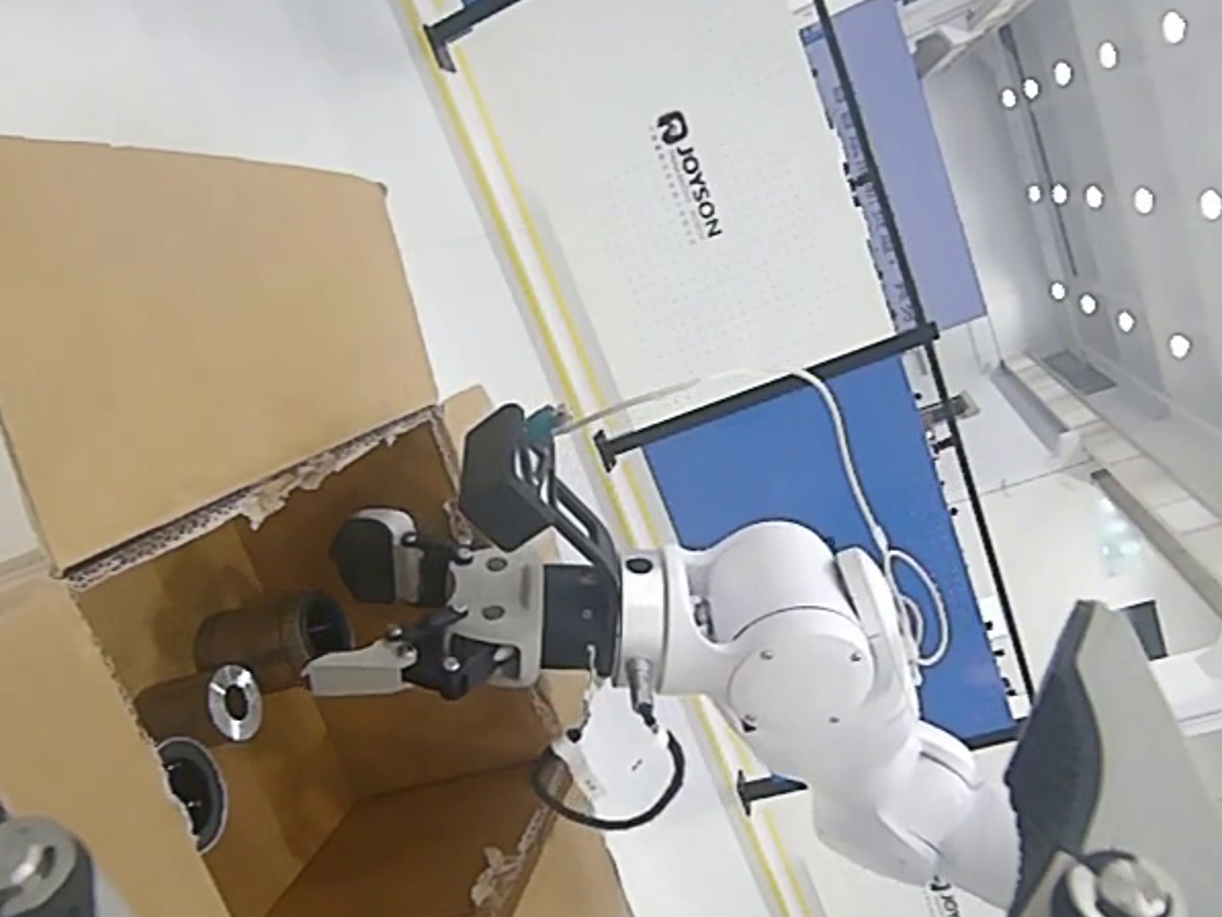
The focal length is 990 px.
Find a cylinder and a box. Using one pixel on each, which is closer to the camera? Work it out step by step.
Cylinder: at (269, 639), depth ≈ 50.5 cm
Box: at (195, 338), depth ≈ 33.1 cm
Comparison: 33.1 < 50.5
Closer: box
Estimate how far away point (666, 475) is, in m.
3.248
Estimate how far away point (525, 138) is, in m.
2.910
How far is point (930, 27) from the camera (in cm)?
710.0
